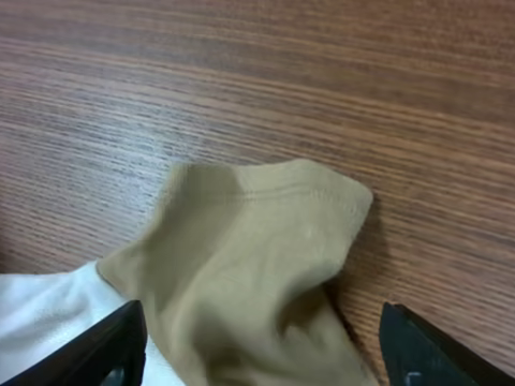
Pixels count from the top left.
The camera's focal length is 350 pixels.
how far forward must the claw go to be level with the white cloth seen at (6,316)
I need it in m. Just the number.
0.03
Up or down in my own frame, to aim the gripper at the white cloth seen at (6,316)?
down
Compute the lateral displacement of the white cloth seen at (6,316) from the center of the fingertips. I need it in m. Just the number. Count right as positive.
-0.11
